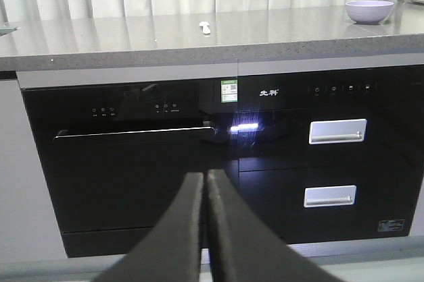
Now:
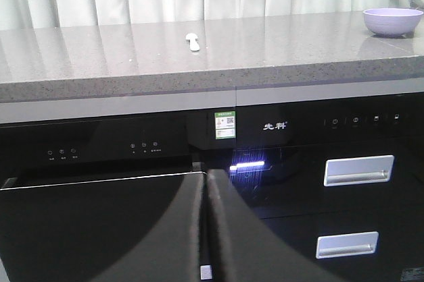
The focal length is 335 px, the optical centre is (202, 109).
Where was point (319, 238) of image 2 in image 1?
[306, 189]
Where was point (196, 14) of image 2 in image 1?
[208, 8]
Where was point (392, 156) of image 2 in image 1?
[365, 120]
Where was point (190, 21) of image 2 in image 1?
[203, 13]
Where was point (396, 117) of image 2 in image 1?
[367, 86]
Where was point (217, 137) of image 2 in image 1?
[222, 101]
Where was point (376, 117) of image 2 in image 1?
[350, 87]
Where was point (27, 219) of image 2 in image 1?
[74, 164]
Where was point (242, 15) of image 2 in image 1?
[248, 8]
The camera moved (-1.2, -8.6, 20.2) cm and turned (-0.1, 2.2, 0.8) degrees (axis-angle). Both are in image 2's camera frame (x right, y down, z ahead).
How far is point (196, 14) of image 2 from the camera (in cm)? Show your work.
Match in image 1: (208, 8)
Lens distortion: small
With the camera's turn undone = (208, 8) rotated by (0.1, -2.2, -0.8) degrees = (194, 7)
Parallax in y = 7 - 14 = -7 px, too small to triangulate
Depth by eye ≈ 124.4 cm
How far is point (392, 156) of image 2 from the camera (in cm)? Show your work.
Match in image 1: (365, 120)
Lens distortion: small
With the camera's turn undone = (365, 120) rotated by (0.1, -2.2, -0.8) degrees = (349, 117)
Parallax in x = 349 - 392 = -43 px
Pixels from centre = 349 - 202 = 147 px
Depth = (focal length * move right - pixels from centre * move ahead) / parallax = (335 * (-1.2) - 147 * 20.2) / (-43) = (-402 - 2969.4) / (-43) = -3371.4 / (-43) = 78.4 cm
